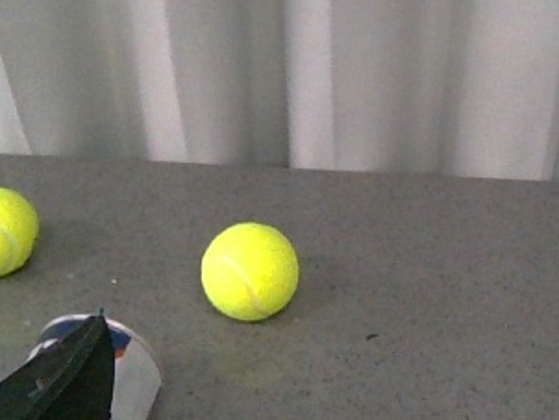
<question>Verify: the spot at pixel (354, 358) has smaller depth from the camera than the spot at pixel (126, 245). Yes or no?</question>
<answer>yes</answer>
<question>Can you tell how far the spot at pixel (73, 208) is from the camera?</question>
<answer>68.1 cm</answer>
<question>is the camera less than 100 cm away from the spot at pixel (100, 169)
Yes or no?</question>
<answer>yes</answer>
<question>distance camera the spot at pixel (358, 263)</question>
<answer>59.4 cm</answer>
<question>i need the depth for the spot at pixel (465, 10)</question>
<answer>64.3 cm</answer>
